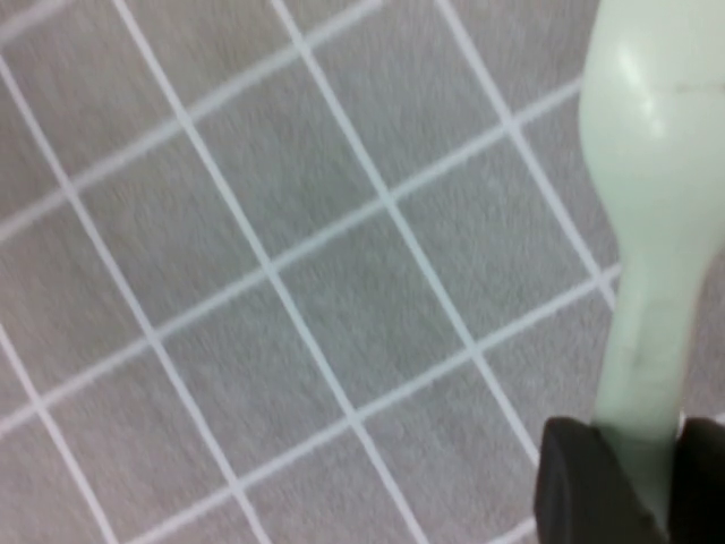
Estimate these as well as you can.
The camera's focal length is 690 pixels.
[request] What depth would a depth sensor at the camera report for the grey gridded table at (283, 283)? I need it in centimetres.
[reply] ~20.4 cm
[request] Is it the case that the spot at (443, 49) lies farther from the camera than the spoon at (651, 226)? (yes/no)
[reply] Yes
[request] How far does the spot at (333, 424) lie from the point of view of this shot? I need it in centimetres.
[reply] ~19.8 cm
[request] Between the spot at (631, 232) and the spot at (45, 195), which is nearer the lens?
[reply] The spot at (631, 232)
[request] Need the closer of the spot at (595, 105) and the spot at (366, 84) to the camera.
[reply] The spot at (595, 105)
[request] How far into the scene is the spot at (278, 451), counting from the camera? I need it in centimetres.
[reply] ~19.9 cm
